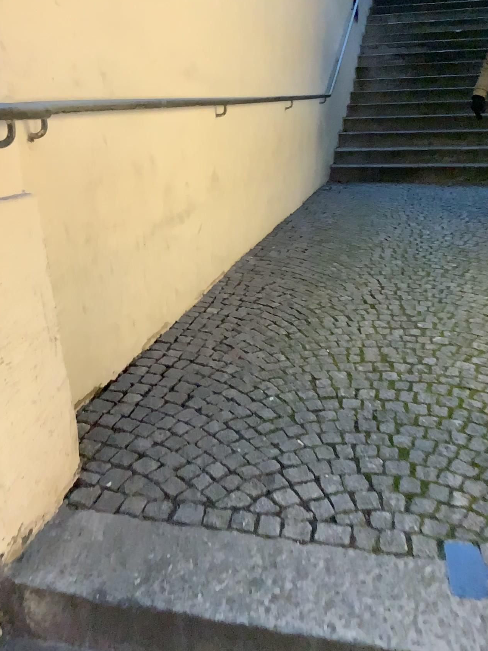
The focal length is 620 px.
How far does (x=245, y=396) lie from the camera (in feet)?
6.49

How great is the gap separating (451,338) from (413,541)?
1219mm

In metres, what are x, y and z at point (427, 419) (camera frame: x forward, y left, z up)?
(1.82, -0.54, -0.28)

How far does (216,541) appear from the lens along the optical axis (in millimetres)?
1353

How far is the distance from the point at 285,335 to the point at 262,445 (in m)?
0.80

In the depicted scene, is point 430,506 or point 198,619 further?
point 430,506

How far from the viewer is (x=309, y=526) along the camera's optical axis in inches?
54.7

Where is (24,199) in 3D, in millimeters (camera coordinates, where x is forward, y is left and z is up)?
(1333, 472, 273)

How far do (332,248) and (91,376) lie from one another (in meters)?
2.15

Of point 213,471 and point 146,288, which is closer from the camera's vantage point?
point 213,471

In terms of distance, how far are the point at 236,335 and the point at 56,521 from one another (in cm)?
116

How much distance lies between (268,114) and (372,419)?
9.36 feet

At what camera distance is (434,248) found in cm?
371

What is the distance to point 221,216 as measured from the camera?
3.20 meters

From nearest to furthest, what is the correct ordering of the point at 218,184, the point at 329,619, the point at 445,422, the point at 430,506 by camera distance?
the point at 329,619
the point at 430,506
the point at 445,422
the point at 218,184

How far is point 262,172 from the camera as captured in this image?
4005 millimetres

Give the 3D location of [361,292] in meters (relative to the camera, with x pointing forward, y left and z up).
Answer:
(2.95, -0.56, 0.16)

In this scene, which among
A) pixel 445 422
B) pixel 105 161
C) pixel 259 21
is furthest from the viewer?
pixel 259 21

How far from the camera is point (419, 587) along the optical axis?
121cm

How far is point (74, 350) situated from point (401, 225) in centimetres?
307

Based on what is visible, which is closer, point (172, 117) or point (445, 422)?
point (445, 422)

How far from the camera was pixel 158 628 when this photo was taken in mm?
1237

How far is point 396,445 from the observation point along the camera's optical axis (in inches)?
66.7
